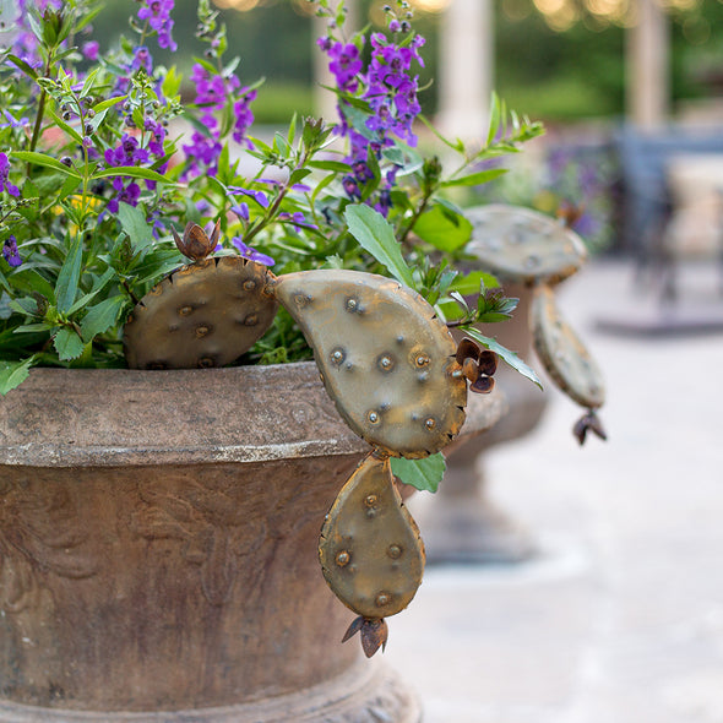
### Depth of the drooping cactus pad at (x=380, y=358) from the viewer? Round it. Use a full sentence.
From where the picture was taken, the drooping cactus pad at (x=380, y=358) is about 136 centimetres away.

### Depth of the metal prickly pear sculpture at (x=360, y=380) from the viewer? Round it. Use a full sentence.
From where the picture was taken, the metal prickly pear sculpture at (x=360, y=380) is about 136 centimetres away.

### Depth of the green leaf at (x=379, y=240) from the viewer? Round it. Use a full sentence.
From where the picture was taken, the green leaf at (x=379, y=240) is about 142 centimetres away.

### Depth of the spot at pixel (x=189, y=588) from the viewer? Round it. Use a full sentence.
From where the picture was taken, the spot at pixel (x=189, y=588) is about 155 centimetres away.

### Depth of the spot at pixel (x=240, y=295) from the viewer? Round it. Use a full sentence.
From where the picture was taken, the spot at pixel (x=240, y=295) is about 145 centimetres away.

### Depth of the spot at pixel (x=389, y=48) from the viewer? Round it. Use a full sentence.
From where the picture was taken, the spot at pixel (x=389, y=48) is about 156 centimetres away.

